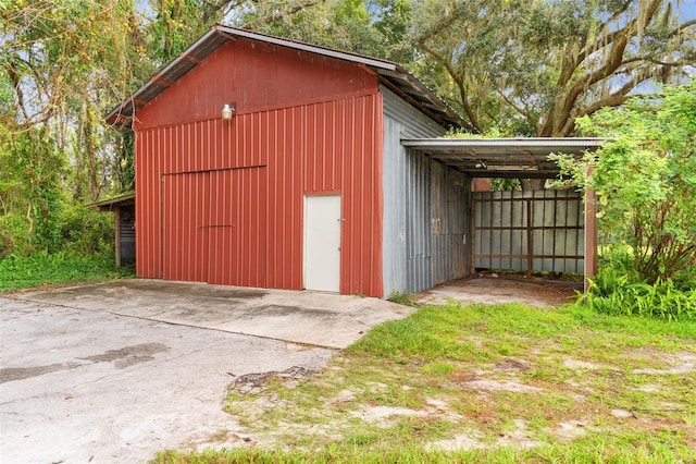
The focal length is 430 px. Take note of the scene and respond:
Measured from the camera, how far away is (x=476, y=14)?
35.6 feet

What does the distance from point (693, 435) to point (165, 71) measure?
367 inches

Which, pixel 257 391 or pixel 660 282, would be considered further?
pixel 660 282

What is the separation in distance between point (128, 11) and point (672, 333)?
7.61 m

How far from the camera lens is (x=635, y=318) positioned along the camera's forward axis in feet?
17.9

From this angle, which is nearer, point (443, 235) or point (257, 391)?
point (257, 391)

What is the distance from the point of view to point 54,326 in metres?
5.20

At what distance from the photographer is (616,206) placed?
5.52 m

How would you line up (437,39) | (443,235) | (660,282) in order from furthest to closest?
(437,39) > (443,235) > (660,282)

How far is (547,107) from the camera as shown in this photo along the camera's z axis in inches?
481

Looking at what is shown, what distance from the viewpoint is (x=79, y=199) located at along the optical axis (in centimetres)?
1478

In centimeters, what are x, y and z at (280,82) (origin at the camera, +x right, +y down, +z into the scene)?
(-123, -270, 770)

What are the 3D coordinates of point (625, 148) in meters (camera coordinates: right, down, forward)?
(3.49, -1.05, 5.36)

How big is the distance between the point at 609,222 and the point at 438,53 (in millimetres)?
7977

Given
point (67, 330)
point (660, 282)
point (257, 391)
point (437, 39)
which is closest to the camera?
point (257, 391)

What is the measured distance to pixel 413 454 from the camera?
2.22m

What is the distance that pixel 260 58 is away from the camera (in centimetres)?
789

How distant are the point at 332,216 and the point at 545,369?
4.30 m

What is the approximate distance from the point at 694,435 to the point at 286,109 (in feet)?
22.7

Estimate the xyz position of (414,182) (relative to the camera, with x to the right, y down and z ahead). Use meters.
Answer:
(1.22, -0.90, 7.77)

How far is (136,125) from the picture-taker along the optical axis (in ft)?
31.4

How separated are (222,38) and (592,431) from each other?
8347mm

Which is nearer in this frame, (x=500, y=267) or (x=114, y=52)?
(x=114, y=52)
